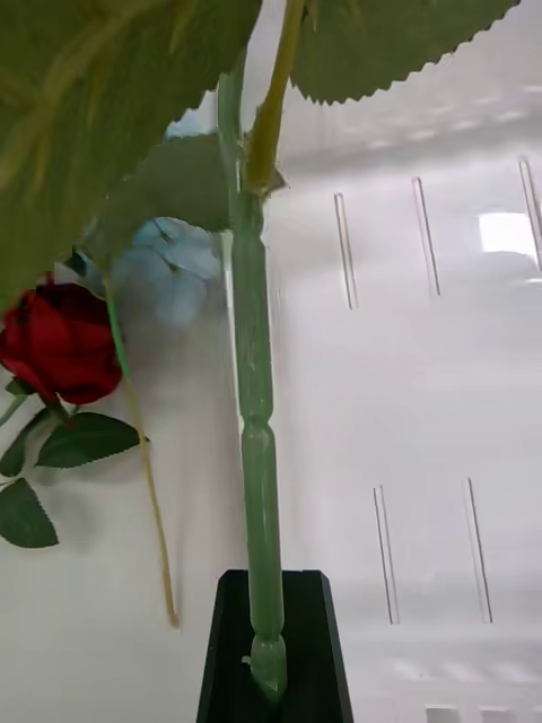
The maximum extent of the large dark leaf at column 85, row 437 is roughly 2.3 inches.
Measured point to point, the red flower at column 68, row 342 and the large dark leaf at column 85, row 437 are 2.6 inches apart.
